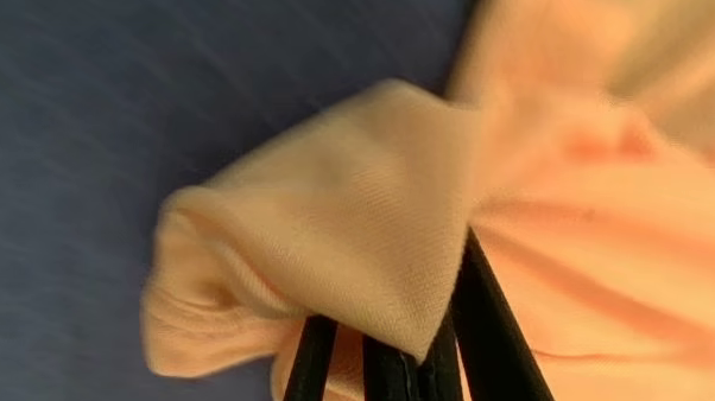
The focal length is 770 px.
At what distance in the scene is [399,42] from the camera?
0.382 ft

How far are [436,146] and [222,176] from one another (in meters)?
0.033

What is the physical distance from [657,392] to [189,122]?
12.6 centimetres

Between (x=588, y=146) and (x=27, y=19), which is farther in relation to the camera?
(x=588, y=146)

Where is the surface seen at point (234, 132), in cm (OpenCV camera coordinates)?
(-1.9, -1.0, 11.6)

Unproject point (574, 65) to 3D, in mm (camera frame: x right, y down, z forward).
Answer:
(34, -21, 123)

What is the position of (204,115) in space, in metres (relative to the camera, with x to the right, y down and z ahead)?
(-0.023, -0.012, 0.113)

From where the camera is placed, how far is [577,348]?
0.510ft

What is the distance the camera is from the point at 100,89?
4.14 inches

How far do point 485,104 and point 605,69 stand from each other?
22mm

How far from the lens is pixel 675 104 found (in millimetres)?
132

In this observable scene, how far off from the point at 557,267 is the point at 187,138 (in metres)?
0.070

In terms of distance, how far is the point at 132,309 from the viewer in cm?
12.7

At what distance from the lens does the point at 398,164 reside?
10.8 cm

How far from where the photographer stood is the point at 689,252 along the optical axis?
14.7 centimetres

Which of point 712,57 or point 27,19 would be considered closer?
point 27,19

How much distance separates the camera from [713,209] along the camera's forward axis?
0.467 ft

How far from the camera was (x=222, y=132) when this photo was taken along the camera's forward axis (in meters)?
0.115

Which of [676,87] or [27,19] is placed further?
[676,87]

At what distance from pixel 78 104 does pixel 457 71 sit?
0.056 metres

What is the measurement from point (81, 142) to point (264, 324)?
40 mm
